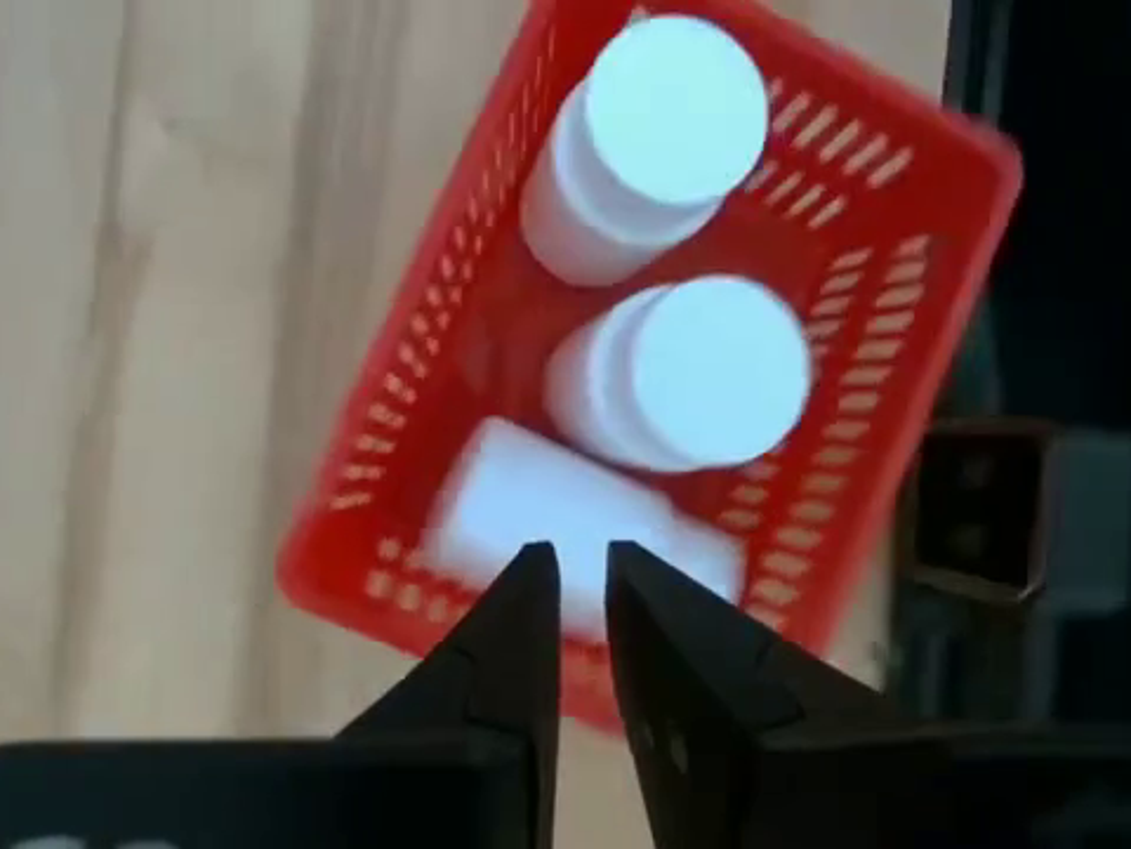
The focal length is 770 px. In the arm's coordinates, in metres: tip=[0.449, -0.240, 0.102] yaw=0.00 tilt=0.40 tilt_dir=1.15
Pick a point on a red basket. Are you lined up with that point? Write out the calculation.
Red basket: at (863, 220)
Going straight down, the gripper lands at: (512, 527)
Error right in the image ≈ 0.093 m
Error up in the image ≈ 0.074 m
Image right, in the arm's axes = (cos(yaw), sin(yaw)) = (cos(0.00), sin(0.00)) = (1.000, 0.000)
Image up, in the arm's axes = (-sin(yaw), cos(yaw)) = (0.000, 1.000)
Move = error right × image right + error up × image up = 0.093 × (1.000, 0.000) + 0.074 × (0.000, 1.000) = (0.093, 0.074) m
New position = tip + move = (0.449, -0.240) + (0.093, 0.074) = (0.542, -0.166) m
Distance to move = √(0.093² + 0.074²) = 0.119 m
Lined up (within 0.02 m)? 0.119 ≥ 0.02, so no
